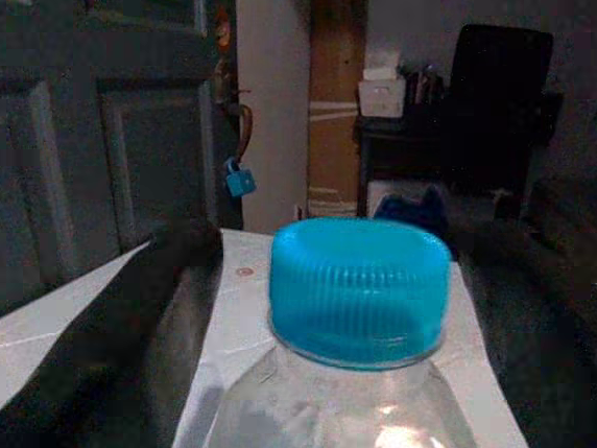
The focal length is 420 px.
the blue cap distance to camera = 3 inches
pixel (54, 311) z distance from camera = 18 inches
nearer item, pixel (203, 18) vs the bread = not in this picture
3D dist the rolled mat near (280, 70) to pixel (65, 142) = no rolled mat visible
